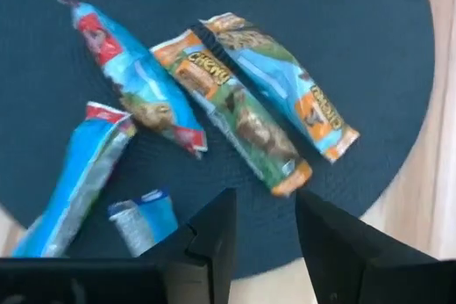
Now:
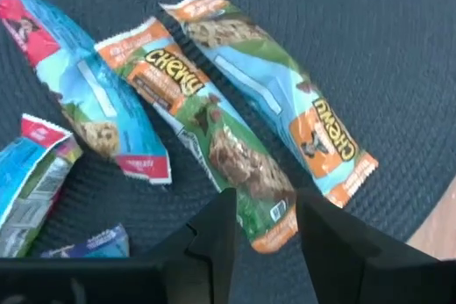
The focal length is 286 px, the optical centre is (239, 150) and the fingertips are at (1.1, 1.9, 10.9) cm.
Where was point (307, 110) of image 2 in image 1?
[306, 94]
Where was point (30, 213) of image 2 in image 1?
[97, 177]
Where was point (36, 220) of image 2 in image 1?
[100, 182]
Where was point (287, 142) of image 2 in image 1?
[292, 118]
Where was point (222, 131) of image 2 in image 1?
[245, 109]
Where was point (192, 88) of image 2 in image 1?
[223, 79]
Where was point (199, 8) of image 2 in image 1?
[224, 23]
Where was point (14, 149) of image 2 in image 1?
[86, 126]
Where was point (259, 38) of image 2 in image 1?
[269, 43]
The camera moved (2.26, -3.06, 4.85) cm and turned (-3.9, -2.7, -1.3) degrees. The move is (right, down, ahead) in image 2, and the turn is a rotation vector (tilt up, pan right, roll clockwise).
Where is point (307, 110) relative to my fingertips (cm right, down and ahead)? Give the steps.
Same point in image 1: (306, 94)
Lens distortion: small
Corrected for the turn = (306, 94) rotated by (3.9, 2.7, 1.3) degrees = (323, 74)
Parallax in y = 74 - 110 = -36 px
Pixels from centre = 74 - 150 = -76 px
Depth = (focal length * move down - pixels from centre * move ahead) / parallax = (286 * (-3.06) - (-76) * 4.85) / (-36) = (-875.16 - (-368.6)) / (-36) = -506.56 / (-36) = 14.1 cm
Right of the camera = (x - centre x) * depth / focal length = (307 - 239) * 14.1 / 286 = 3.4 cm
Down from the camera = (y - centre y) * depth / focal length = (110 - 150) * 14.1 / 286 = -2.0 cm
Offset = (right, down, depth) - fingertips = (3.4, -2.0, 14.1) - (1.1, 1.9, 10.9) = (2.3, -3.9, 3.2) cm
If I closed now, would that point be between the fingertips? no
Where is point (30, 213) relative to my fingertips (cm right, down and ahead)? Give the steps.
Same point in image 1: (97, 177)
Lens distortion: small
Corrected for the turn = (97, 177) rotated by (3.9, 2.7, 1.3) degrees = (114, 154)
Parallax in x = 114 - 30 = 84 px
Pixels from centre = 114 - 239 = -125 px
Depth = (focal length * move right - pixels from centre * move ahead) / parallax = (286 * 2.26 - (-125) * 4.85) / 84 = (646.36 - (-606.25)) / 84 = 1252.61 / 84 = 14.9 cm
Right of the camera ≈ -11.0 cm
Down from the camera ≈ 3.4 cm
Offset = (right, down, depth) - fingertips = (-11.0, 3.4, 14.9) - (1.1, 1.9, 10.9) = (-12.1, 1.5, 4.0) cm
If I closed now, would that point be between the fingertips? no
